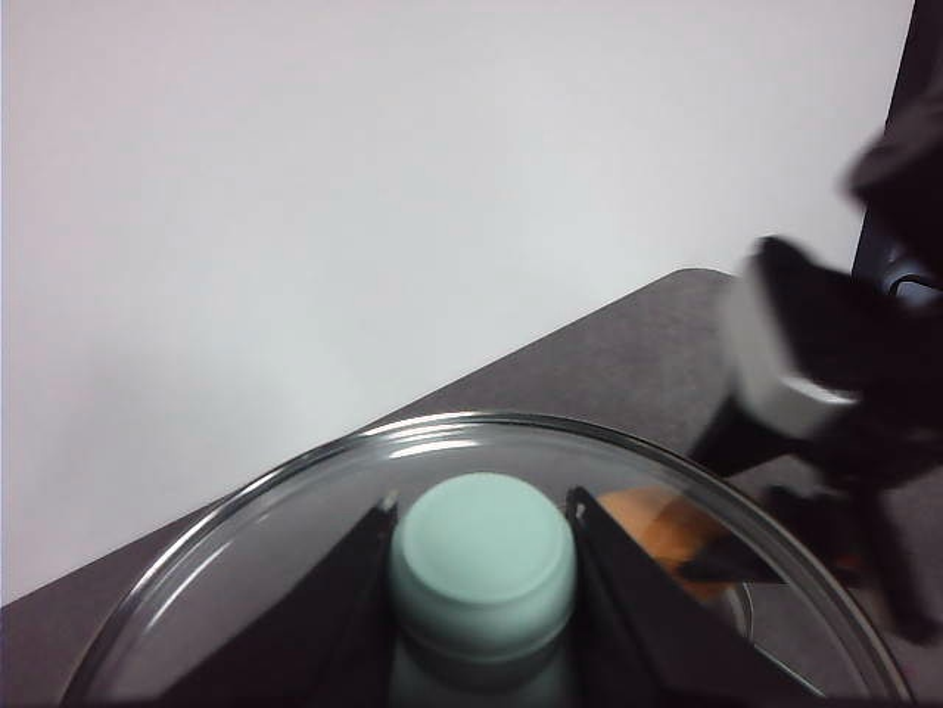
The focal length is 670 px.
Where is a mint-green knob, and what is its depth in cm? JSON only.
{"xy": [482, 556], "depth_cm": 9.7}
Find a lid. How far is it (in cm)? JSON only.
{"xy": [263, 537], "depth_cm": 15.5}
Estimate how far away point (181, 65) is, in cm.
52.1
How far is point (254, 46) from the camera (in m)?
0.549
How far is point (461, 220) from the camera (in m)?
0.758
